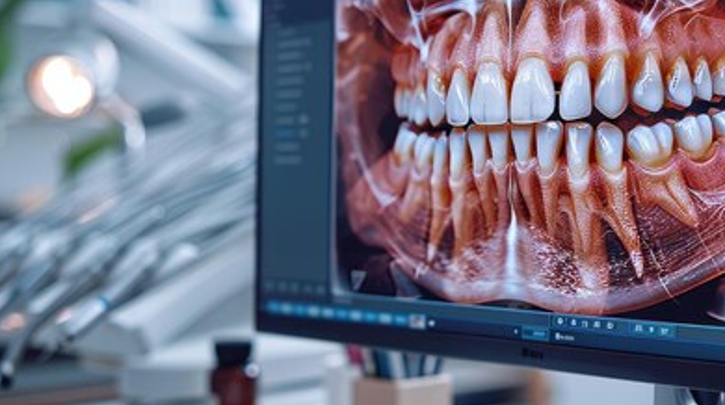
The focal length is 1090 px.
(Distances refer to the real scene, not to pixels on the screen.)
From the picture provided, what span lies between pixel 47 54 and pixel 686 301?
1150 mm

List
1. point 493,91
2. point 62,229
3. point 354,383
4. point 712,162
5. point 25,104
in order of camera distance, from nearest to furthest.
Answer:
point 712,162, point 493,91, point 354,383, point 62,229, point 25,104

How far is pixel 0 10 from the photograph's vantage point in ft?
7.55

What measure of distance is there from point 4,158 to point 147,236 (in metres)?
1.81

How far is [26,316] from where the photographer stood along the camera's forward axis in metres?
1.09

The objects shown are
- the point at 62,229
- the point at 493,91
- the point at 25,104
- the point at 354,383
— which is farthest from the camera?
the point at 25,104

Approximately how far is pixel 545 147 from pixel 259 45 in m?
0.30

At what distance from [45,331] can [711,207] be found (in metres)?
0.65

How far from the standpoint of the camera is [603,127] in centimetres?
69

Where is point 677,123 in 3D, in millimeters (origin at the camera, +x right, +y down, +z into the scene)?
(192, -48, 656)

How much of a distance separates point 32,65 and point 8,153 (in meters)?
1.31

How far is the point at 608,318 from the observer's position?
69 centimetres

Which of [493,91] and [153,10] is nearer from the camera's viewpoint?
[493,91]

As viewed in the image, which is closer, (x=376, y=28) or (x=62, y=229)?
(x=376, y=28)

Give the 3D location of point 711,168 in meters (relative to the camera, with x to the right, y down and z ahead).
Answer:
(0.21, -0.02, 0.64)

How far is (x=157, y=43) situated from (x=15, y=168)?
1.28 meters

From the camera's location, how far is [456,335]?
2.56 feet

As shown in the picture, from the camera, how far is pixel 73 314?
1008mm

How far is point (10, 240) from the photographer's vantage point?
130 cm

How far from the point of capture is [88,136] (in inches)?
115

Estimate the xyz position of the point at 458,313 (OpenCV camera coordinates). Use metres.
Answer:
(0.07, 0.08, 0.78)

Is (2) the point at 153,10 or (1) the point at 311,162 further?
(2) the point at 153,10

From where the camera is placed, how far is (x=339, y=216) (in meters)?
0.86
